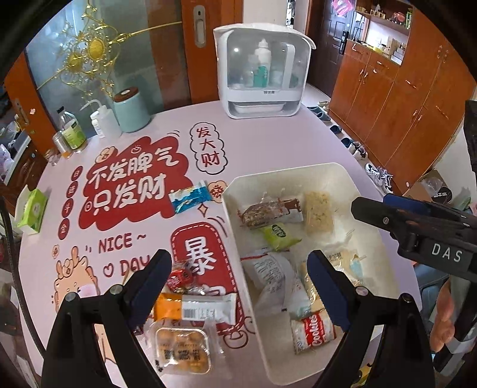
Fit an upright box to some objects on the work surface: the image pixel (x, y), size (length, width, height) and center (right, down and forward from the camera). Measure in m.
1. clear plastic snack package: [261, 214]; [0.120, 0.042, 0.031]; [0.059, 0.039, 0.332] m
2. blue snack package: [182, 200]; [0.077, 0.043, 0.021]; [-0.097, 0.006, 0.357] m

